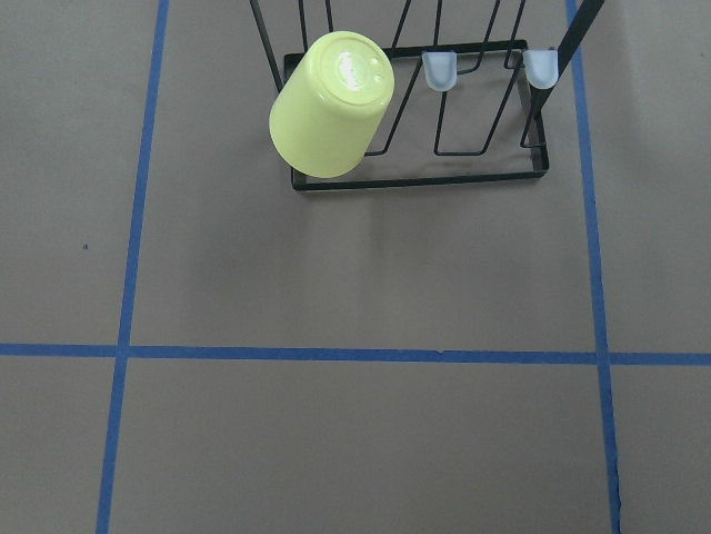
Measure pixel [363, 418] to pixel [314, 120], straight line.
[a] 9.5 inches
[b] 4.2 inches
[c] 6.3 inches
[a]
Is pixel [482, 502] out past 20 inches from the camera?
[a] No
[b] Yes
[a]
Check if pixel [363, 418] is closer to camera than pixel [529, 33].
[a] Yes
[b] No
[a]
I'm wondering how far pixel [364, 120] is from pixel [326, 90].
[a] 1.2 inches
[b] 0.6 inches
[a]
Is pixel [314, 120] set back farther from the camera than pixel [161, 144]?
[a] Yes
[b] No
[b]
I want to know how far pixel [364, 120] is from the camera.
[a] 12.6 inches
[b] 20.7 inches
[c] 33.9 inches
[a]
